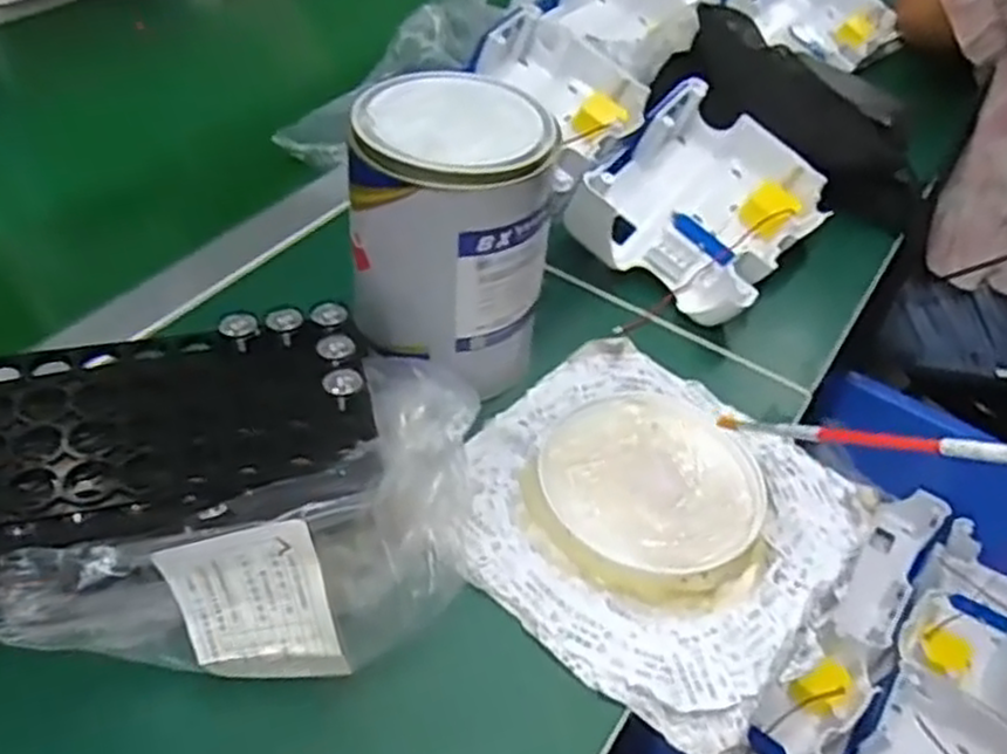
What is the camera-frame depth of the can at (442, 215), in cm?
46.9
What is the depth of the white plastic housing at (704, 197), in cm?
61.1
